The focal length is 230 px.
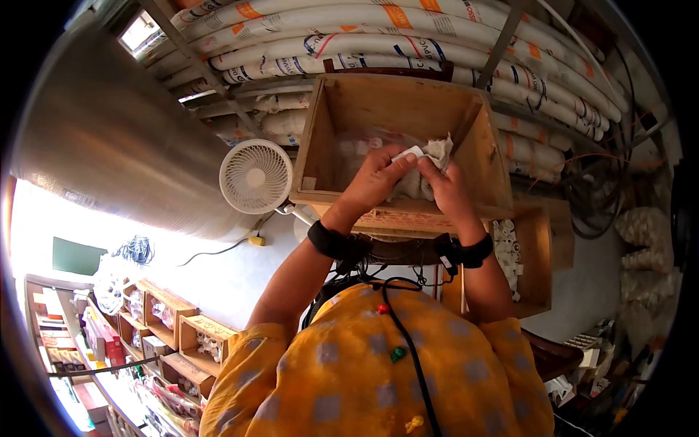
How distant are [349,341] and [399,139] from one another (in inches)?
20.14

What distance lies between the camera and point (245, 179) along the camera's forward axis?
0.606m

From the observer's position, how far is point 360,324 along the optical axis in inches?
9.86

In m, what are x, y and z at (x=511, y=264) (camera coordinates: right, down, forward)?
(0.676, 0.201, 0.733)

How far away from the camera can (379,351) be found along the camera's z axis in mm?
208

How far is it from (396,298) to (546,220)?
748 millimetres

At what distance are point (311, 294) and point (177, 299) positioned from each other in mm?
1640

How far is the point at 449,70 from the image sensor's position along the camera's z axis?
1.755ft

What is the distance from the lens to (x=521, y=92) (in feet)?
1.852

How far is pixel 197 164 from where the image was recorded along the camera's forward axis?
0.770 meters

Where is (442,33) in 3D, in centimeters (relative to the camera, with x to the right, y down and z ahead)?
(27.1, -52.6, 44.0)

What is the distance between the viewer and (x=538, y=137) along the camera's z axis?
95.9cm

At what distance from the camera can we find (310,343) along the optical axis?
220 millimetres

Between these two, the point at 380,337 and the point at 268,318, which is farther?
the point at 268,318

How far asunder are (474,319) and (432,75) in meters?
0.668

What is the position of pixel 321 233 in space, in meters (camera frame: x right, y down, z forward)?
(-0.038, 0.024, 0.308)

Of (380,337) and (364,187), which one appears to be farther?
(364,187)

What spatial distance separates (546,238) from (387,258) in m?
0.652

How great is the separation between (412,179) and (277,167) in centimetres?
45.2

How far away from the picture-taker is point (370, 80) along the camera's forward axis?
0.422 meters
